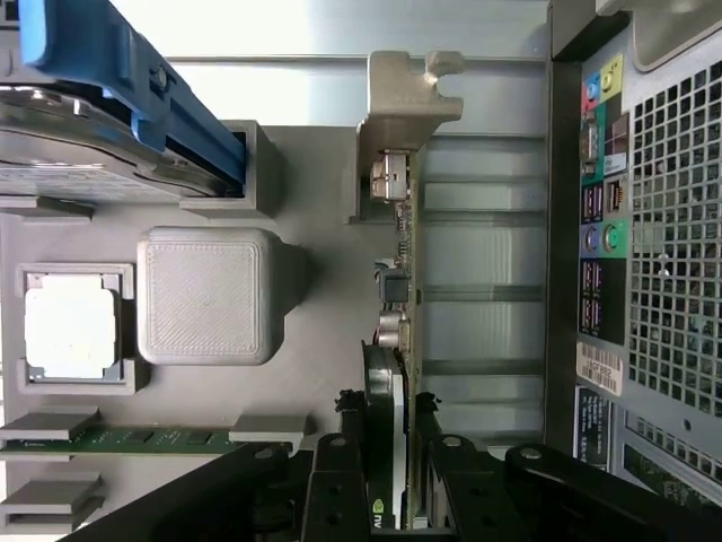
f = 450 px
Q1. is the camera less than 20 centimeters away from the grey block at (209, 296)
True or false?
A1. true

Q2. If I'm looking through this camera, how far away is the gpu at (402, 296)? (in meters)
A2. 0.148 meters

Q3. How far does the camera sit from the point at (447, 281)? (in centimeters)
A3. 23.6 centimeters

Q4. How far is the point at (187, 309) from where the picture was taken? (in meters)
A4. 0.090 meters

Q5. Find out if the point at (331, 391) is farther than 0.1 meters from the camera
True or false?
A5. true

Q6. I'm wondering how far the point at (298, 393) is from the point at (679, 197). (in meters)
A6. 0.188 meters

